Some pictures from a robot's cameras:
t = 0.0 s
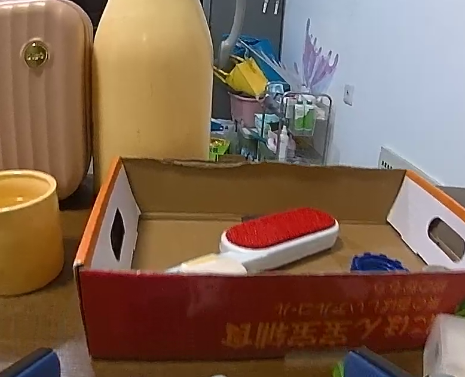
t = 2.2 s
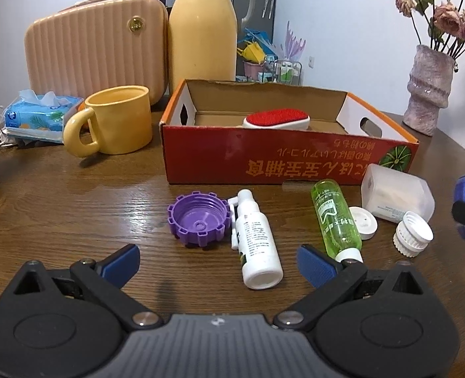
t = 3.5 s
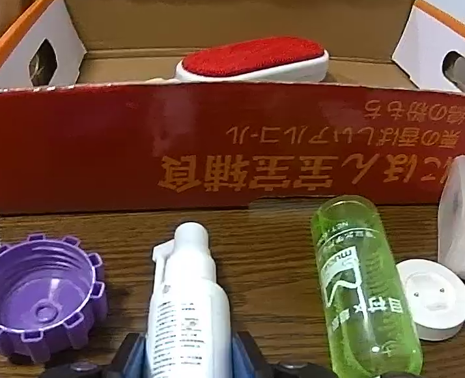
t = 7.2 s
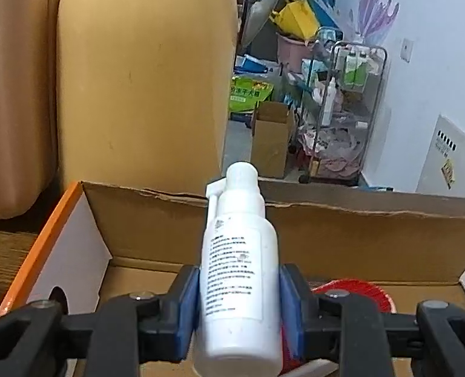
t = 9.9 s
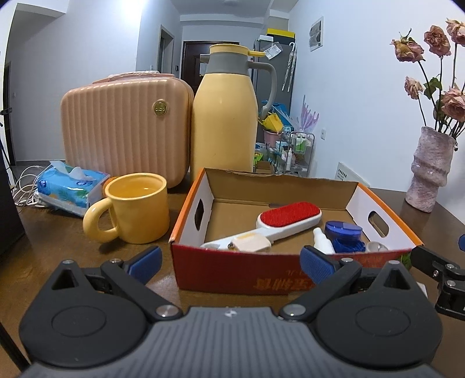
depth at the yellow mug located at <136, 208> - 269 mm.
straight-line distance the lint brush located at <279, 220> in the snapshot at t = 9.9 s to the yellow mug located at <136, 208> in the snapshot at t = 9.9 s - 208 mm.
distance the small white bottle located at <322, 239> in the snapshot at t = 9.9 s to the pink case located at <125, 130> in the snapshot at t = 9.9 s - 403 mm.
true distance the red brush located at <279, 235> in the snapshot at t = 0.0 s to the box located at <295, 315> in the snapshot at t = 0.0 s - 130 mm.
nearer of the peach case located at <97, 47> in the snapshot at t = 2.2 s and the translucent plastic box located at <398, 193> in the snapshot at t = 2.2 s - The translucent plastic box.
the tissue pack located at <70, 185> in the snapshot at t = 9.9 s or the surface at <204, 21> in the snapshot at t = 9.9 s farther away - The surface at <204, 21> in the snapshot at t = 9.9 s.
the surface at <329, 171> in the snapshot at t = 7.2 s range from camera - 2078 mm.
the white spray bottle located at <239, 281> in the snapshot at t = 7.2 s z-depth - 133 mm.
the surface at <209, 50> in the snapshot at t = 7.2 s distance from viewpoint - 308 mm.
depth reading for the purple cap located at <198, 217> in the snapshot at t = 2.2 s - 219 mm.
